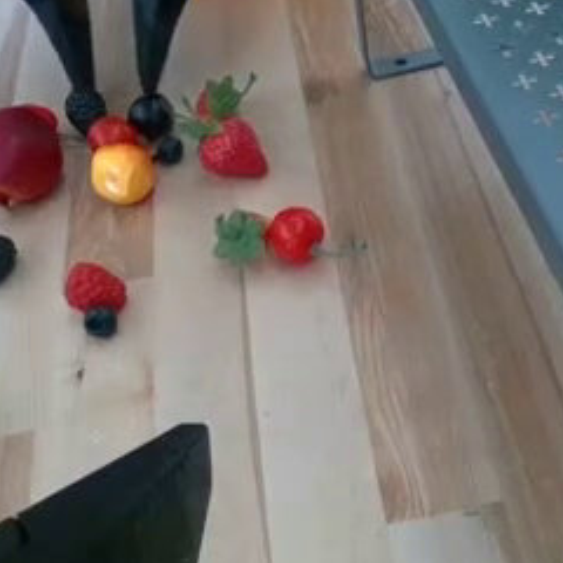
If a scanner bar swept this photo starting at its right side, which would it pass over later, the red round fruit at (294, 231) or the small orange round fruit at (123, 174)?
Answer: the small orange round fruit
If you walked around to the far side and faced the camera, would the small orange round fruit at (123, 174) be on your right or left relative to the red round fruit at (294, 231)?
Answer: right
